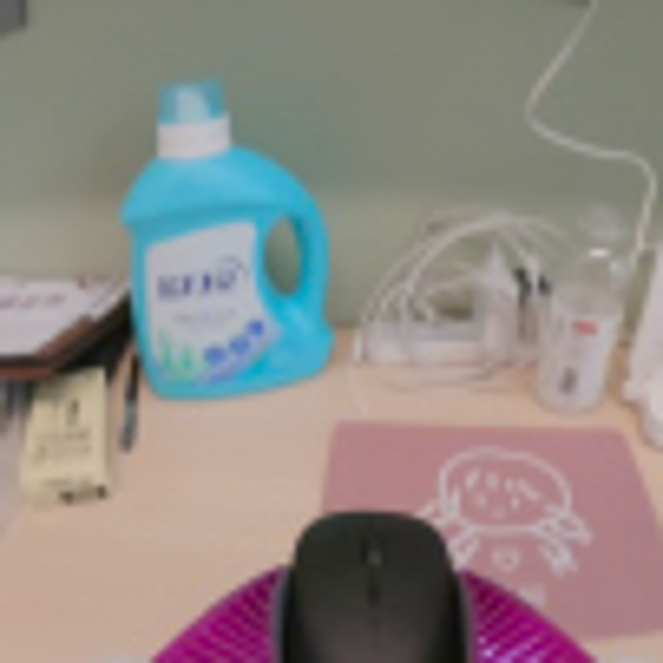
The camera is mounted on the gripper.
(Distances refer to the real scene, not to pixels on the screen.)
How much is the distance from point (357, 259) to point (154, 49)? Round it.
Around 12 inches.
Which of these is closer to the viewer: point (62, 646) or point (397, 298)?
Point (62, 646) is closer.
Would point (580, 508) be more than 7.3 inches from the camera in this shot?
Yes.
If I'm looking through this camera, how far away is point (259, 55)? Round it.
Point (259, 55) sits about 19 inches away.
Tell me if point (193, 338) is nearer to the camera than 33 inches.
Yes.
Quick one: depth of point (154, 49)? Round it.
Maybe 19 inches.
